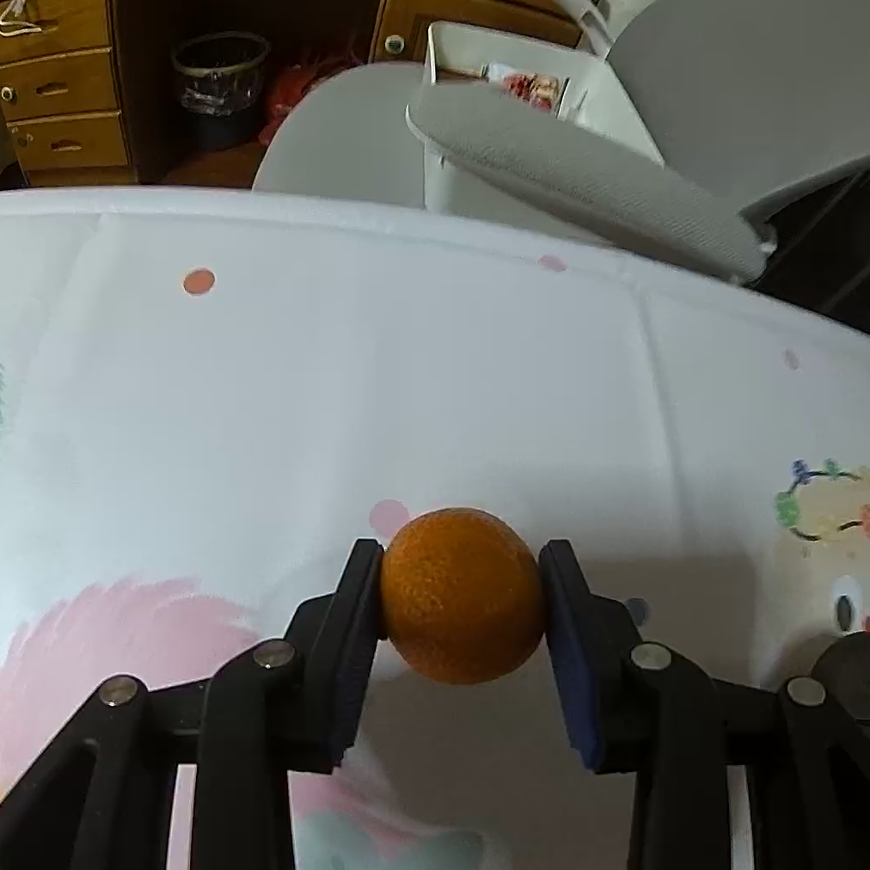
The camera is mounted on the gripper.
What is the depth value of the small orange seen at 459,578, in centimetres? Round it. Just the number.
10
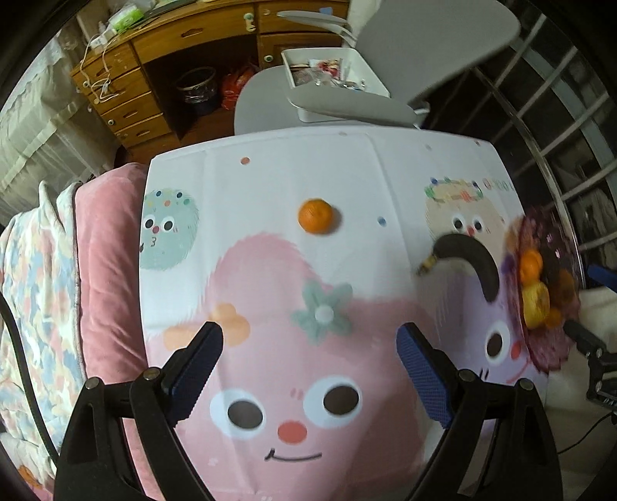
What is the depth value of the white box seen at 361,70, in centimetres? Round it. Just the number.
55
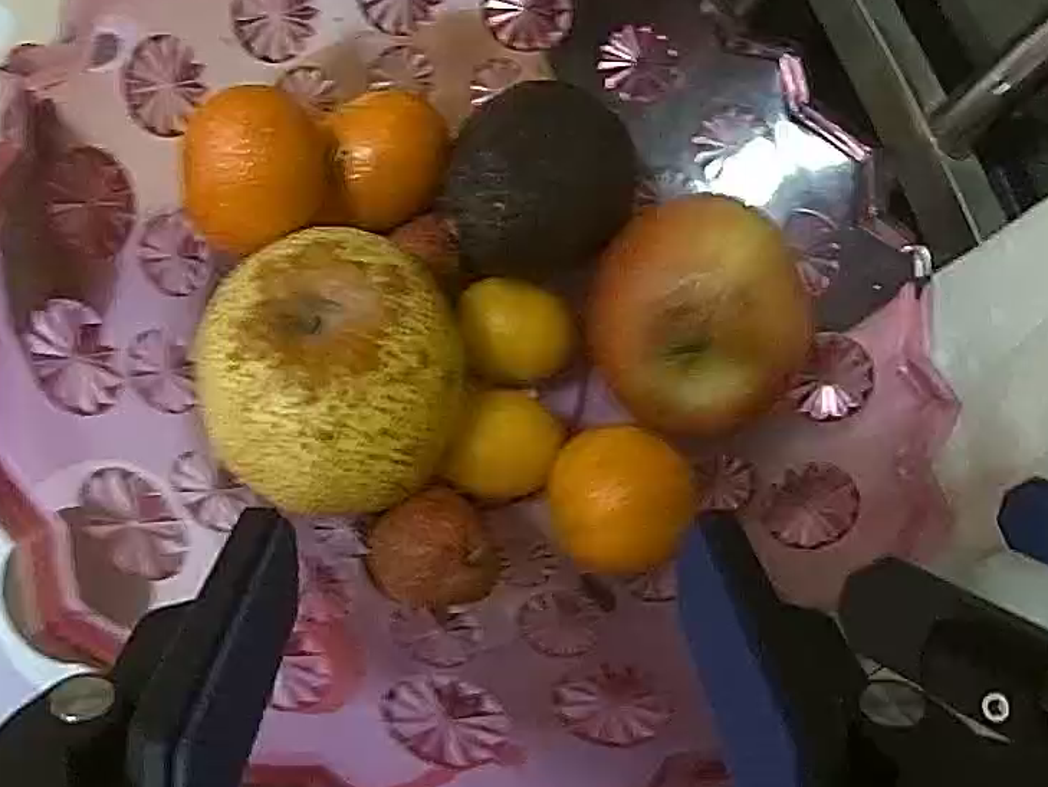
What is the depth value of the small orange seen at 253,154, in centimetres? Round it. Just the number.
22
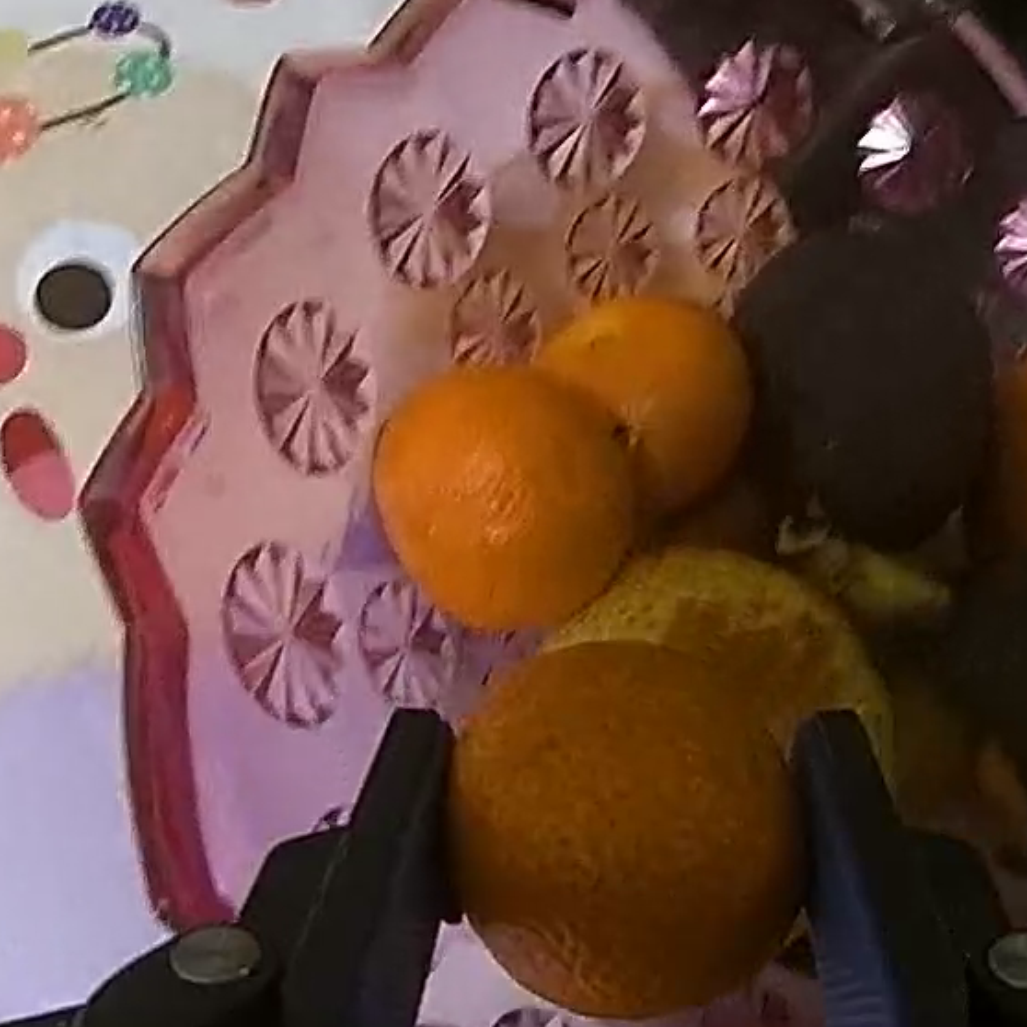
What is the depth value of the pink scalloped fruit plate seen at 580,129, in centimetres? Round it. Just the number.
23
